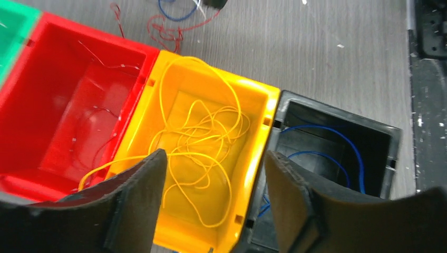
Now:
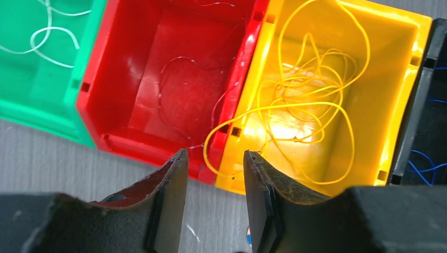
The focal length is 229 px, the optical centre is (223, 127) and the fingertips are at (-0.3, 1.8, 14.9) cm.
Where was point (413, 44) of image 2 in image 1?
[265, 108]
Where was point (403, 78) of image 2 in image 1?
[257, 136]
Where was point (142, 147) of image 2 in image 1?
[38, 189]
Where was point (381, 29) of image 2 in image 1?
[249, 94]
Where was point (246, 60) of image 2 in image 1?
[128, 116]
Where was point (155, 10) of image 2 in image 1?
[77, 65]
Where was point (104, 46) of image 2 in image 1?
[11, 88]
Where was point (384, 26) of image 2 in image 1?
[250, 92]
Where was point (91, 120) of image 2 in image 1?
out of view
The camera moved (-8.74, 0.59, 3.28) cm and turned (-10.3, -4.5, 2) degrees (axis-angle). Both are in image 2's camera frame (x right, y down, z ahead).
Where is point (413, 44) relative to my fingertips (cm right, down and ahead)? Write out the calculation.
Match in image 1: (265, 108)
Lens distortion: small
With the camera's turn undone = (265, 108) rotated by (10.3, 4.5, -2) degrees = (284, 63)
Shift in x = 284 − 413 = -129 px
Pixels from centre = 284 − 223 = 61 px
Depth = (focal length × move right − pixels from centre × move ahead) / shift = (229 × (-8.74) − 61 × 3.28) / (-129) = (-2001.46 − 200.08) / (-129) = -2201.54 / (-129) = 17.1 cm
Right of the camera ≈ 14.4 cm
Down from the camera ≈ -6.3 cm
From the fingertips = (right, down, depth) − fingertips = (14.4, -6.3, 17.1) − (-0.3, 1.8, 14.9) = (14.7, -8.1, 2.2) cm
If I closed now, would that point be between the fingertips? no
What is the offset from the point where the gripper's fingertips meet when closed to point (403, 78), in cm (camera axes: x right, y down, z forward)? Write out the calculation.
Match in image 1: (257, 136)
Lens distortion: small
With the camera's turn undone = (257, 136) rotated by (10.3, 4.5, -2) degrees = (276, 93)
Shift in x = 276 − 403 = -127 px
Pixels from centre = 276 − 223 = 53 px
Depth = (focal length × move right − pixels from centre × move ahead) / shift = (229 × (-8.74) − 53 × 3.28) / (-127) = (-2001.46 − 173.84) / (-127) = -2175.3 / (-127) = 17.1 cm
Right of the camera ≈ 13.7 cm
Down from the camera ≈ -3.7 cm
From the fingertips = (right, down, depth) − fingertips = (13.7, -3.7, 17.1) − (-0.3, 1.8, 14.9) = (14.0, -5.5, 2.2) cm
If I closed now, would that point be between the fingertips? no
